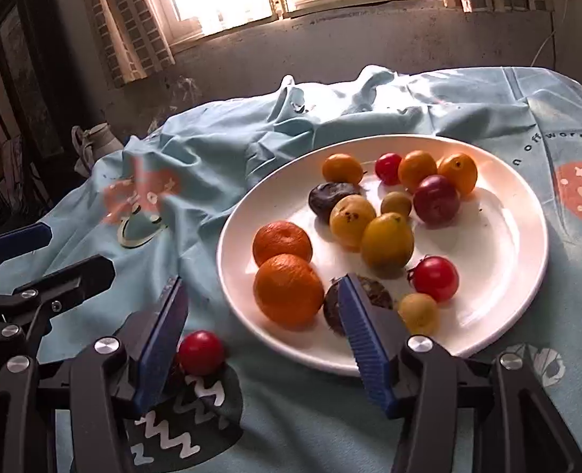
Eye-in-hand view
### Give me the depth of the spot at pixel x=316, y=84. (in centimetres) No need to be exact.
59cm

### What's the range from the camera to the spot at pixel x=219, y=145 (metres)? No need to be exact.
0.42m

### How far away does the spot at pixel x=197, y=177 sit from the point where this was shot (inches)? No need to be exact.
15in

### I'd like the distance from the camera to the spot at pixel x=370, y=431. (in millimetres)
148mm

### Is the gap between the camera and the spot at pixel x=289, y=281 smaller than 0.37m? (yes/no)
yes

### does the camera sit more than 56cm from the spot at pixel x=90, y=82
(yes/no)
yes

